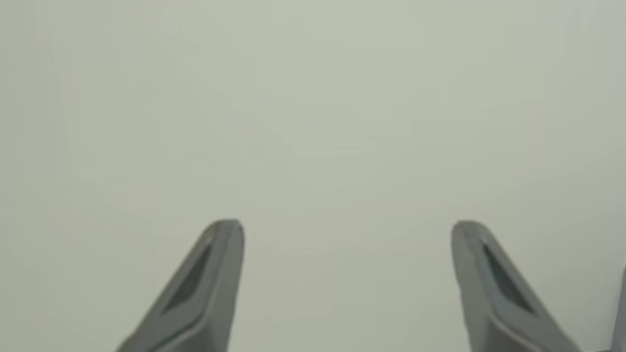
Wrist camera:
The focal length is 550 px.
<question>Give me the range from the camera to the point at (545, 74). I need it in inches.</question>
<answer>27.4</answer>
<question>is the point at (285, 205) nearer to camera compared to the point at (614, 332)
Yes or no?</question>
<answer>yes</answer>
<question>What is the Euclidean distance between the point at (285, 205) and the point at (614, 332) in inches?</question>
<answer>22.7</answer>
<question>Say how far the point at (505, 53) is from the point at (57, 89). I need it in inches.</question>
<answer>21.0</answer>
<question>Length of the straight line joining the point at (63, 129) and the point at (582, 132) in inches?</question>
<answer>26.0</answer>
<question>Let me know the depth of the point at (505, 53). I need it in inches.</question>
<answer>26.8</answer>
